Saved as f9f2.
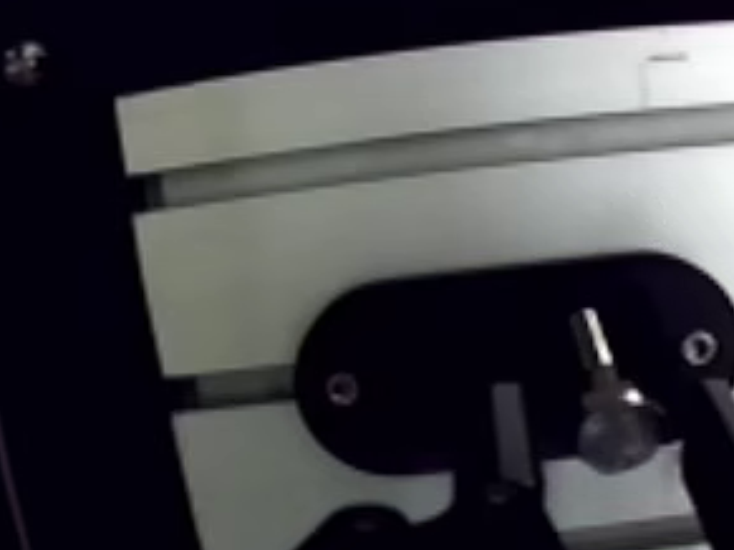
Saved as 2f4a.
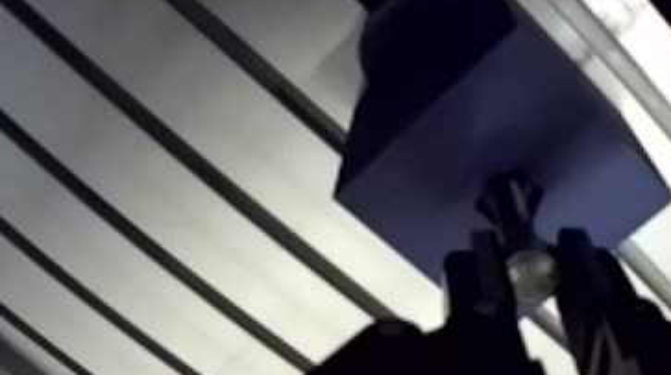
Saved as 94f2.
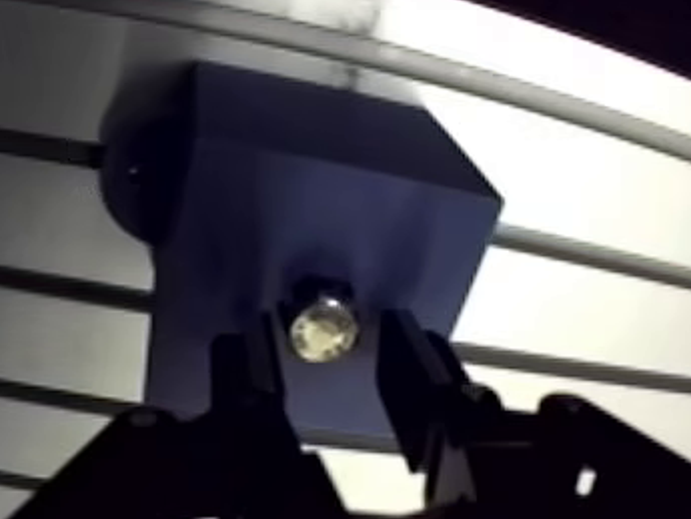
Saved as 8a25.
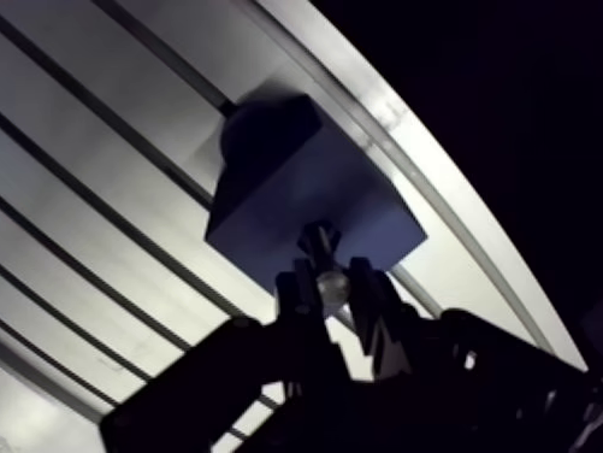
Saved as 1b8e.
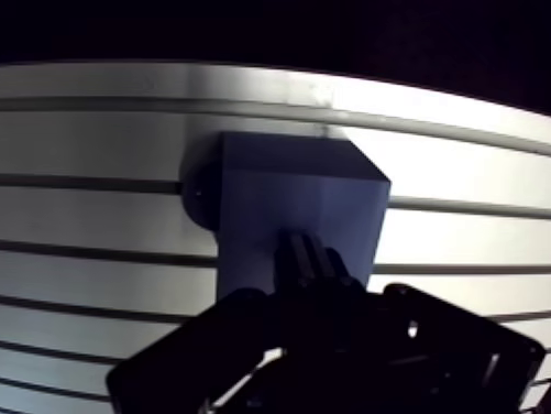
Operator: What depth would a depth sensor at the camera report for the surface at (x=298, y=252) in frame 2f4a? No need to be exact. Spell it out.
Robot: Thirty-one centimetres
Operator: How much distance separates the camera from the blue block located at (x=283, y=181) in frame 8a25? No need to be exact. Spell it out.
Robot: Nineteen centimetres
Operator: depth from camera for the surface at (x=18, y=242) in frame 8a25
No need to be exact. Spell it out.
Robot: Twenty-seven centimetres
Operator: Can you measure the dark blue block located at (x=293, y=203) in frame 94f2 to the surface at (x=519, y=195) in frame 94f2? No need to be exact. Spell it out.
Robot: Twelve centimetres
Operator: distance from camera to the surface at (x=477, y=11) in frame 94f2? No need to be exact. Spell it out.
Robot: Twenty-three centimetres
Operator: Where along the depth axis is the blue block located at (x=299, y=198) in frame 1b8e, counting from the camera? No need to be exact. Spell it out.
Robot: Eighteen centimetres
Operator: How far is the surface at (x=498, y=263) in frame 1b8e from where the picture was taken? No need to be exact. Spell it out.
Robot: Thirty centimetres
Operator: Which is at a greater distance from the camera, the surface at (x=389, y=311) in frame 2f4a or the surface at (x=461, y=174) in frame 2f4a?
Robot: The surface at (x=389, y=311) in frame 2f4a
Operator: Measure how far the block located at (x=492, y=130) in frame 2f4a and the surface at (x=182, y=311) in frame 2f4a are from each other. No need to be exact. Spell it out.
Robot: Nineteen centimetres
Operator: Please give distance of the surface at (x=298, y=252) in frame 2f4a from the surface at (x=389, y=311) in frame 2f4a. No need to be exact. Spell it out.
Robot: Five centimetres
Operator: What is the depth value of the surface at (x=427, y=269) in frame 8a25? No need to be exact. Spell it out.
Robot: Thirty centimetres
